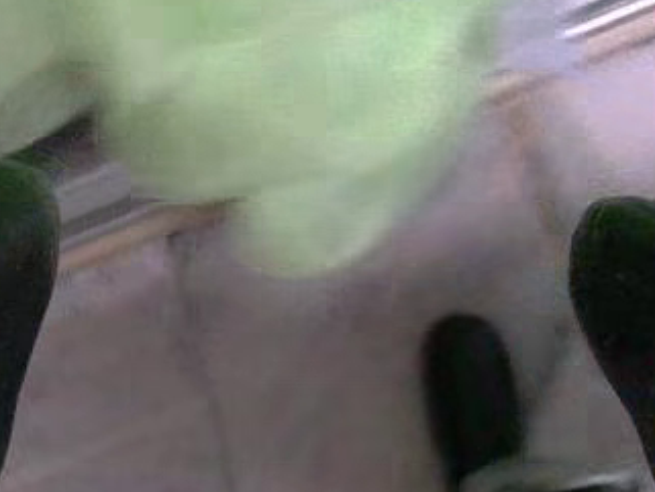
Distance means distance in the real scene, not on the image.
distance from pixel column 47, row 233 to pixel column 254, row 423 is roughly 60.1 cm
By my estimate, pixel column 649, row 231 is 9.0 cm from the camera.
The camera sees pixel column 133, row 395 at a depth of 69.5 cm.
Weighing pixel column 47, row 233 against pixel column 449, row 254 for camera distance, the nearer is pixel column 47, row 233.
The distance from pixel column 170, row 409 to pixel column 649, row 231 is 63.7 cm.
